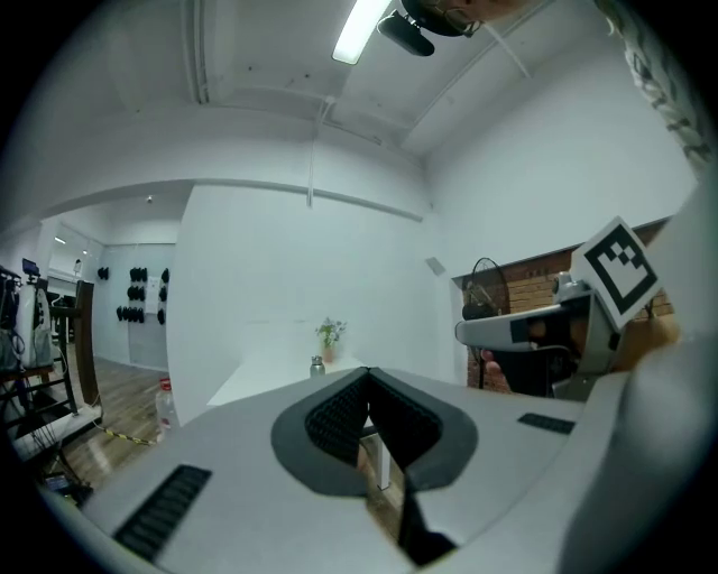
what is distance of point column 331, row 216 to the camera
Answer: Roughly 1.42 m
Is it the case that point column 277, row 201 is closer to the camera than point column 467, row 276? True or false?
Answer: True
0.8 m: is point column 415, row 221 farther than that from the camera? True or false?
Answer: True
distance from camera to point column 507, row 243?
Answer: Roughly 1.15 m
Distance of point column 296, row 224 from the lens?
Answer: Roughly 1.29 m
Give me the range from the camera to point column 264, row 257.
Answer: Roughly 1.15 m
